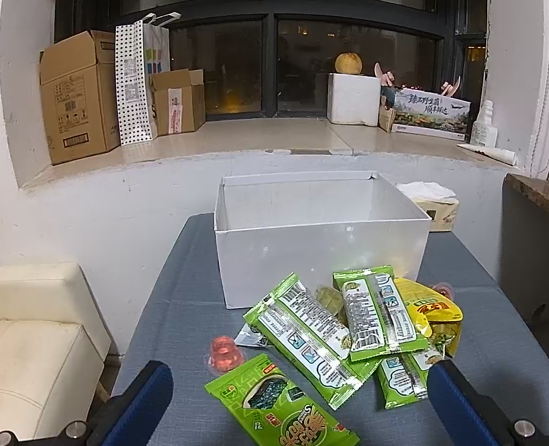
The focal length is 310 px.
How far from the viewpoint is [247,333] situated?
14.17 inches

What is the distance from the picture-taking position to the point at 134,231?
74.0 centimetres

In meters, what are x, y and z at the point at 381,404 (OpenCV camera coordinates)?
(0.110, 0.187, 0.266)

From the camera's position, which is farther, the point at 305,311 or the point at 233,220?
the point at 233,220

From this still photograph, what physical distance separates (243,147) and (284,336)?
0.489m

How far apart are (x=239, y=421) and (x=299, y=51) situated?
46.83 inches

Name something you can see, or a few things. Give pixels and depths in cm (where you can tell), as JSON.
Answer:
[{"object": "open white box", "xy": [318, 247], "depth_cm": 37.8}, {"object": "yellow pouch", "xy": [434, 312], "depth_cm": 31.4}, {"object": "cream sofa", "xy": [7, 367]}]

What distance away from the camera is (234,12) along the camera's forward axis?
95.0 centimetres

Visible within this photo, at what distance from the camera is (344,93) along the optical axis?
959 mm

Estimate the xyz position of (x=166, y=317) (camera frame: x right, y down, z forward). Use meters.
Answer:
(-0.152, 0.126, 0.397)

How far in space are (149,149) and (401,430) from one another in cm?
82.2

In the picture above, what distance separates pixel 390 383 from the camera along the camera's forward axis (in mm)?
246

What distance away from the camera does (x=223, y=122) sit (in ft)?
3.575

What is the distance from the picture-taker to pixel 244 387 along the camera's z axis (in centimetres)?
28.2

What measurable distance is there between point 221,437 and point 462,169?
78.6 centimetres

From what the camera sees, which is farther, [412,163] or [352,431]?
[412,163]

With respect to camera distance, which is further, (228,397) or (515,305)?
(515,305)

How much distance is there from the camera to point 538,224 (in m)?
0.761
